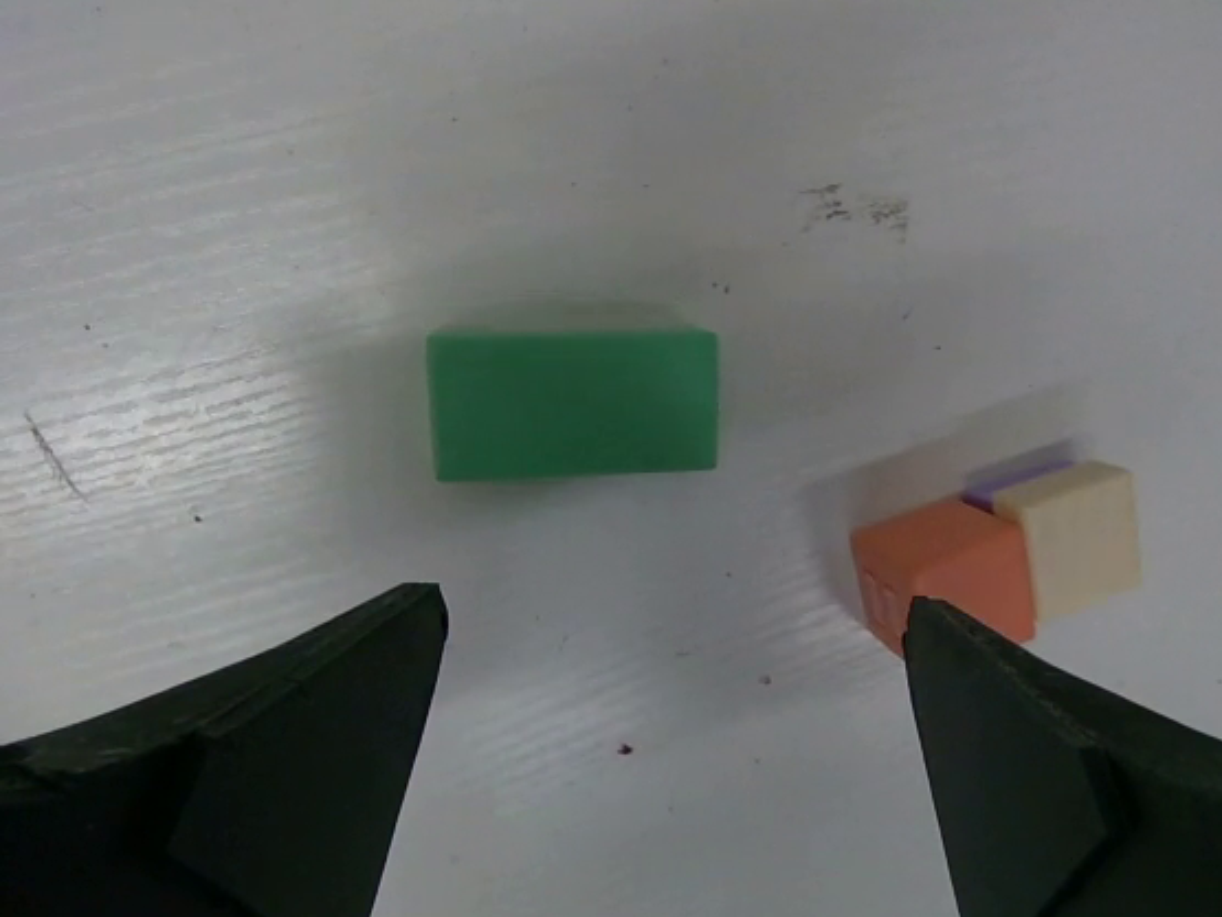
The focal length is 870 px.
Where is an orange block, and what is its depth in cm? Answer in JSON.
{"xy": [946, 550], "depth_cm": 19.3}
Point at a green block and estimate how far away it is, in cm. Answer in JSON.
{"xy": [524, 403], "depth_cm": 17.3}
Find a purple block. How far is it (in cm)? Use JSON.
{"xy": [979, 495], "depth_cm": 21.4}
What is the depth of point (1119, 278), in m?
0.217
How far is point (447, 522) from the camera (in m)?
0.189
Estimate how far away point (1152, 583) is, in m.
0.243
